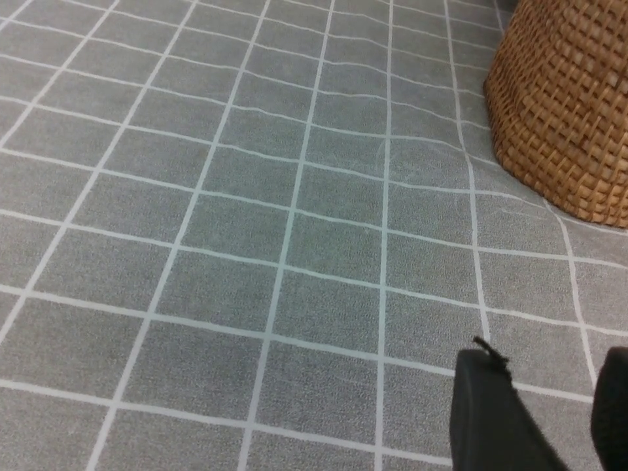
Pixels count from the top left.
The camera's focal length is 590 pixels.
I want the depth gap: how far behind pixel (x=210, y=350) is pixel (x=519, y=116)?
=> 10.8 cm
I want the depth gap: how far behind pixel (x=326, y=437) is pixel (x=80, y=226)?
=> 5.5 cm
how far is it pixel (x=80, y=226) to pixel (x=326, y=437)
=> 15.5 cm
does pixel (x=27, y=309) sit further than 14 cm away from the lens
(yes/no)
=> yes
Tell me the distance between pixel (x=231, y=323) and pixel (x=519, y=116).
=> 21.8 cm
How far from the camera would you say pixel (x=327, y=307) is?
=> 27.7 cm
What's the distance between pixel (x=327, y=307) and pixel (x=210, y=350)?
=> 5.9 cm
